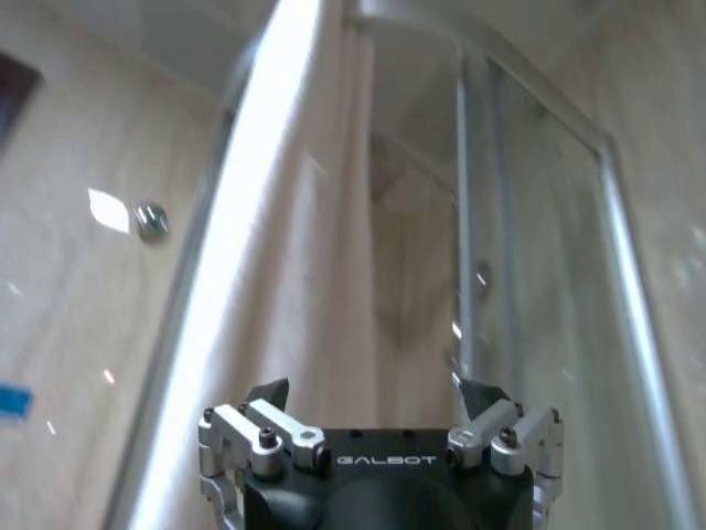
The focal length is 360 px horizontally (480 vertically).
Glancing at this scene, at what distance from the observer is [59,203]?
1.035 m

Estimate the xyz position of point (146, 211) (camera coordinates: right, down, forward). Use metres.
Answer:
(-0.659, -0.140, 1.118)

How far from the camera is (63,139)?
1093 millimetres

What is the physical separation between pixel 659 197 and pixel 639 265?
0.123 meters

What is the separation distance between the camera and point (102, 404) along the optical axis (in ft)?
3.056

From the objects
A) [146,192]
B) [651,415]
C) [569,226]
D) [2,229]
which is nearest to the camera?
[651,415]

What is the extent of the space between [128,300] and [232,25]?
755 mm

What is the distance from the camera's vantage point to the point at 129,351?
0.995 metres

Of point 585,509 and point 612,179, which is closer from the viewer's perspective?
point 585,509

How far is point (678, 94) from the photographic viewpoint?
31.56 inches

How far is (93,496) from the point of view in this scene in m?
0.865

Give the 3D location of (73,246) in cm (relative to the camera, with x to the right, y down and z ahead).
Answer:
(-80.8, -5.2, 101.5)

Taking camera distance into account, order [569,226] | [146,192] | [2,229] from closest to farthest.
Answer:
1. [569,226]
2. [2,229]
3. [146,192]

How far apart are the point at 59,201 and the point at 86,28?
20.26 inches

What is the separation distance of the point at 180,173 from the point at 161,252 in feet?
0.751

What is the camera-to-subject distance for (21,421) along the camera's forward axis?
0.860 metres

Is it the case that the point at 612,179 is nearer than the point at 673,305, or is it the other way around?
the point at 673,305

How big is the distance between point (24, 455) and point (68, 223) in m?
0.471

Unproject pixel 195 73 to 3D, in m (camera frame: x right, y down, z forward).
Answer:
(-0.597, -0.552, 1.327)

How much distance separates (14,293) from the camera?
0.931 m

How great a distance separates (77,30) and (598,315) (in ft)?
5.513

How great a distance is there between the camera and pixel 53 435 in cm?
87.4

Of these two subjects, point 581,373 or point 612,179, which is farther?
point 612,179
